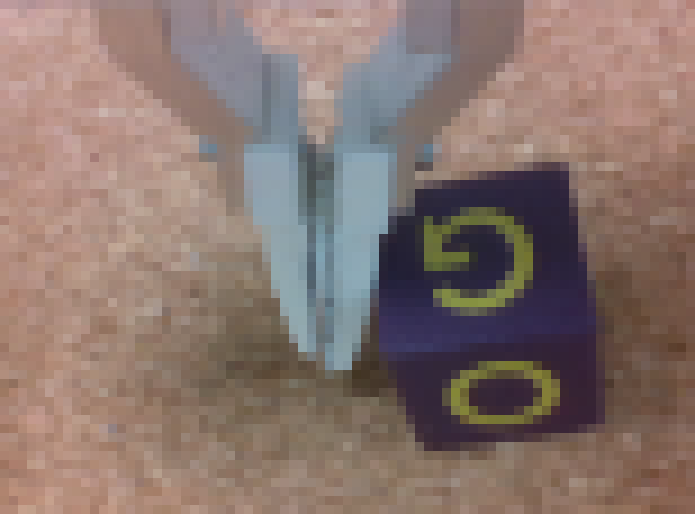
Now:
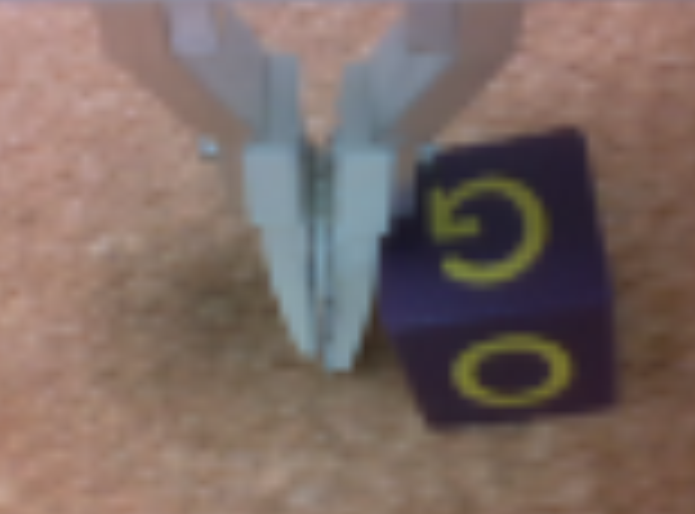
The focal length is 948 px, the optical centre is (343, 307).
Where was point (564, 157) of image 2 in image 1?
moved
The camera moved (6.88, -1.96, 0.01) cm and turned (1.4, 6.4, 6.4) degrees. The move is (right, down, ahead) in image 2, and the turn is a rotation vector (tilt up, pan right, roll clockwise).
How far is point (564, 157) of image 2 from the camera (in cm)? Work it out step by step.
Same point in image 1: it moved, so can't triangulate
Depth by eye ≈ 14.7 cm
